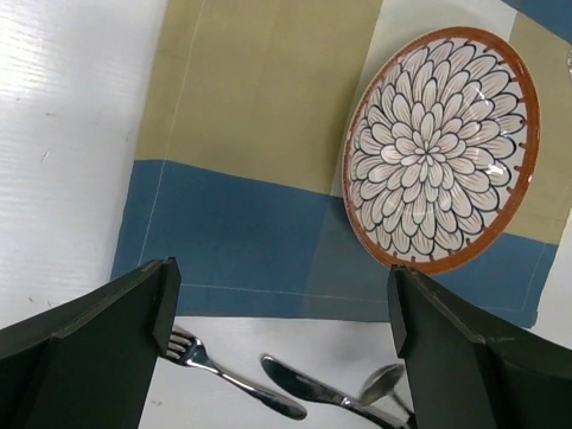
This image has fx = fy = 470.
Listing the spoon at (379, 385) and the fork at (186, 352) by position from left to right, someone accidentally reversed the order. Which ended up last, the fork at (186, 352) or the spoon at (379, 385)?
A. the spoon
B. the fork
B
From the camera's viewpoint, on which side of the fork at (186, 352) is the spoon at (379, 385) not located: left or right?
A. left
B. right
A
